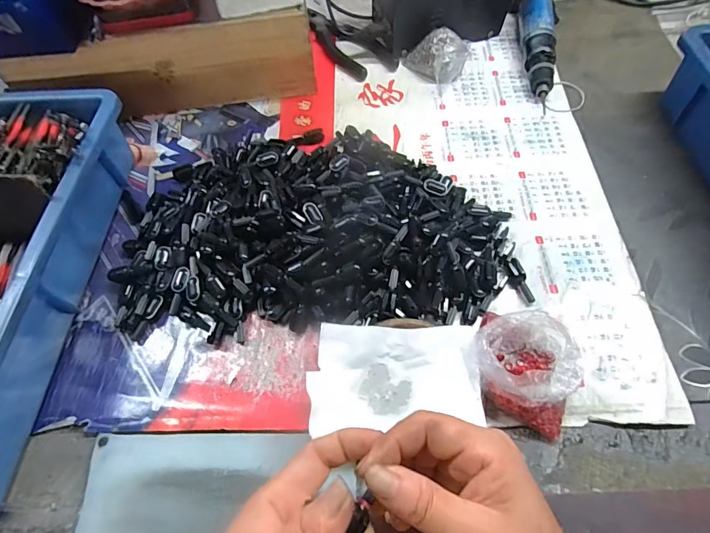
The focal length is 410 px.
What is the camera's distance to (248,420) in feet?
1.057

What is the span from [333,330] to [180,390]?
138mm

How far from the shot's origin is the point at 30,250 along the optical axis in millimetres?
320

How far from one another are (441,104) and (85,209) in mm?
399

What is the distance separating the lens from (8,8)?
371 millimetres

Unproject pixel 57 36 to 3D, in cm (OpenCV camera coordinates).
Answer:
(-29.4, -22.7, 40.4)

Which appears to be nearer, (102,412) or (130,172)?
(102,412)

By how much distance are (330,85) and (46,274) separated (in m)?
0.372

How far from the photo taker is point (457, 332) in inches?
12.97

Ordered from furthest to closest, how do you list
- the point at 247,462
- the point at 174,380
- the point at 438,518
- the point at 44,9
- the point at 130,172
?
the point at 130,172 > the point at 44,9 > the point at 174,380 > the point at 247,462 > the point at 438,518

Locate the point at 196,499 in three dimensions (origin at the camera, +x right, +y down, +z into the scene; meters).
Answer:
(-0.114, 0.167, 0.294)

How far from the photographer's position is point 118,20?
0.408 metres

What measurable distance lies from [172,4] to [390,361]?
39.9 cm

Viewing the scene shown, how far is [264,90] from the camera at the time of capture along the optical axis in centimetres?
50.1

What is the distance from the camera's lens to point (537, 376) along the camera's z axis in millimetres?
309

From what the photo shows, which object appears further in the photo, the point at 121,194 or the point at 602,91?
the point at 602,91

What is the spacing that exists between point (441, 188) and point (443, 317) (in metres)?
0.131

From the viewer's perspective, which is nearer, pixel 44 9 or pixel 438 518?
pixel 438 518

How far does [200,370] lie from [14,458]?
0.144 m

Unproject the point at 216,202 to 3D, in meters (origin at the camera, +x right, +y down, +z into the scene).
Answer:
(-0.136, -0.062, 0.401)

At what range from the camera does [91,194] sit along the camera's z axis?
0.385 metres

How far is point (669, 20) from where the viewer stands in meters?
0.545

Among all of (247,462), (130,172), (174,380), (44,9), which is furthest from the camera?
(130,172)
